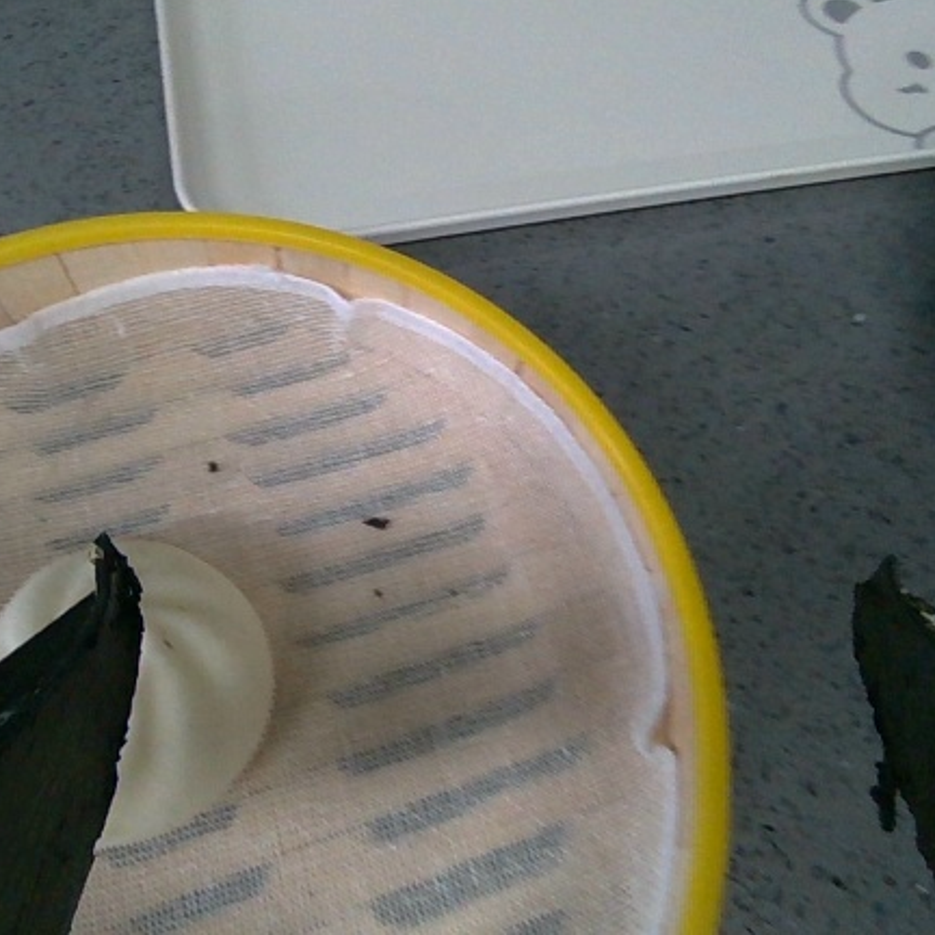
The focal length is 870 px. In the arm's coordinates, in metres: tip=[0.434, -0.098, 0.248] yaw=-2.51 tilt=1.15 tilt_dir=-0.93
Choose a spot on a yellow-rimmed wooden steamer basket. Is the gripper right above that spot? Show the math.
Yellow-rimmed wooden steamer basket: at (278, 399)
Going straight down, the gripper lands at: (451, 801)
Offset right in the picture ≈ -0.044 m
Offset up in the picture ≈ 0.094 m
Picture right, in the arm's axes = (cos(yaw), sin(yaw)) = (cos(-2.51), sin(-2.51)) = (-0.807, -0.590)
Picture up, in the arm's axes = (-sin(yaw), cos(yaw)) = (0.590, -0.807)
Move = offset right · picture right + offset up · picture up = -0.044 · (-0.807, -0.590) + 0.094 · (0.590, -0.807) = (0.091, -0.050) m
New position = tip + move = (0.434, -0.098) + (0.091, -0.050) = (0.525, -0.148) m
Distance to move = √(0.091² + (-0.050)²) = 0.104 m
Lined up (within 0.02 m)? 0.104 ≥ 0.02, so no
